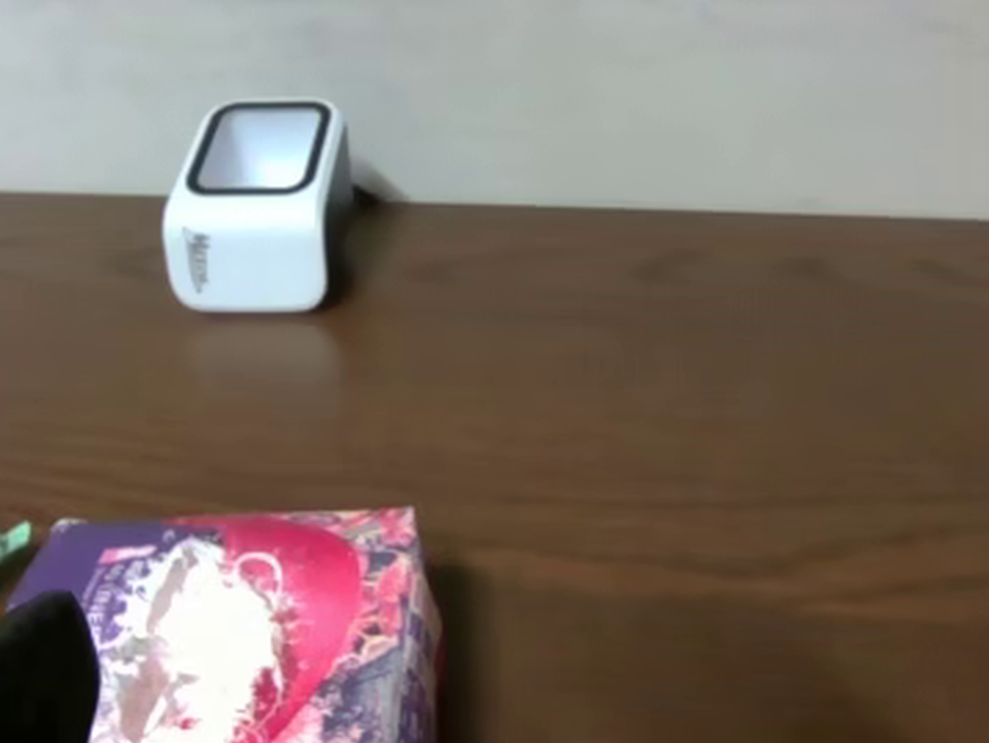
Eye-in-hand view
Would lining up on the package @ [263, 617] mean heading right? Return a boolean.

false

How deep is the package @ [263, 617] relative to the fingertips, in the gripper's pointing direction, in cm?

About 11.4 centimeters along the axis.

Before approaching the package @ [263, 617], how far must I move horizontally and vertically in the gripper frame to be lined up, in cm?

Go 7.1 centimeters to the left and 9.7 centimeters down.

